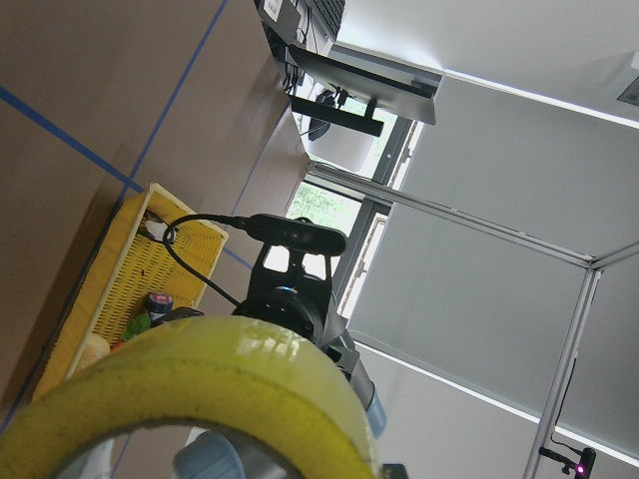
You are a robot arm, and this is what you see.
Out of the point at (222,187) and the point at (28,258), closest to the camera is the point at (28,258).
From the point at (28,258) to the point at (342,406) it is 22.0 inches.
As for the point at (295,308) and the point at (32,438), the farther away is the point at (295,308).
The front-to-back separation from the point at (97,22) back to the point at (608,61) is 68.7 inches.
